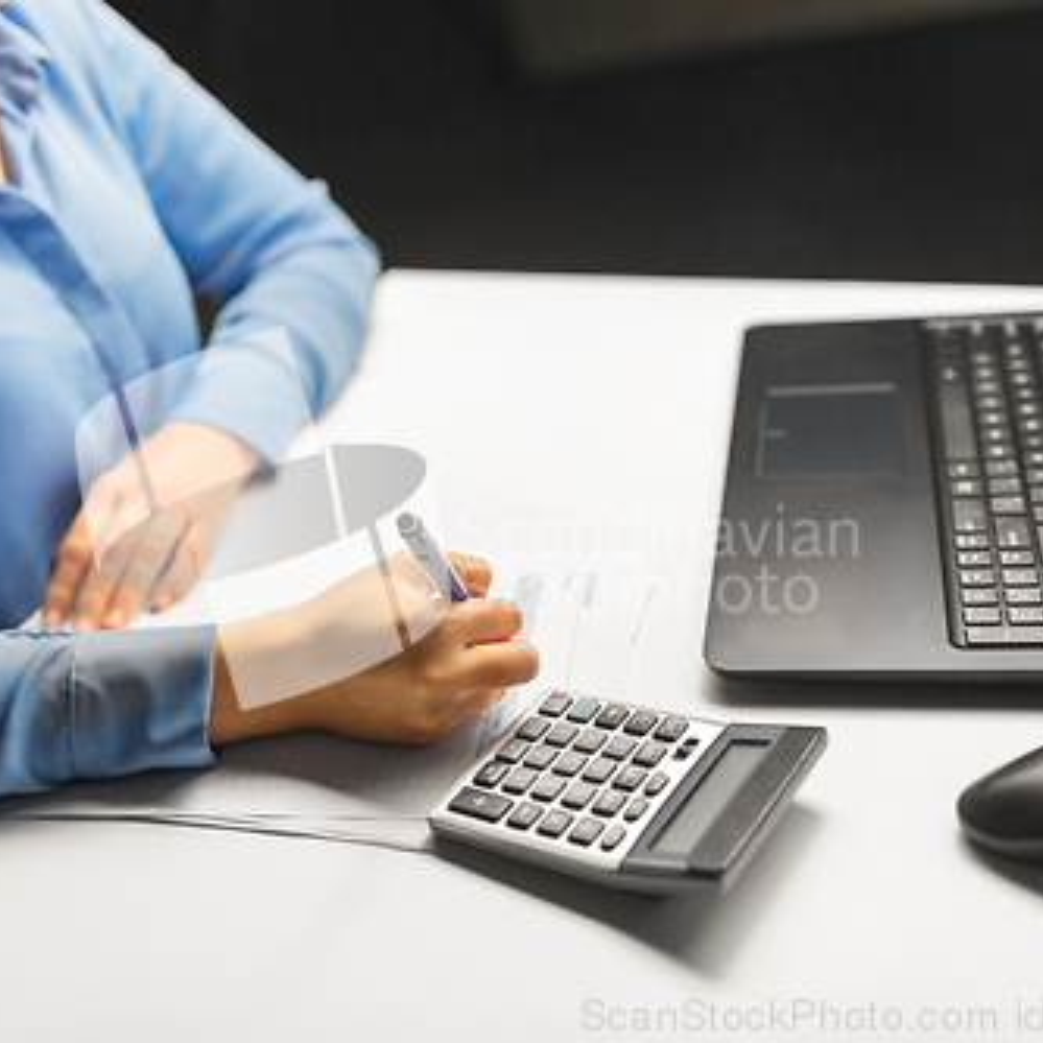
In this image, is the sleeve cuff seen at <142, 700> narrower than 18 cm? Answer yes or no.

yes

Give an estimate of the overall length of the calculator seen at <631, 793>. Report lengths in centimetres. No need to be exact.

14 cm

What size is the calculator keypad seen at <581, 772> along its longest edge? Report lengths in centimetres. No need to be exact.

11 cm

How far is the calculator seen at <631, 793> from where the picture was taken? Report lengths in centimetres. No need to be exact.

65 cm

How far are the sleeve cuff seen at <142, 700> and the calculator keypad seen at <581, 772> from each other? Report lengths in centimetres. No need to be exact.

18 cm

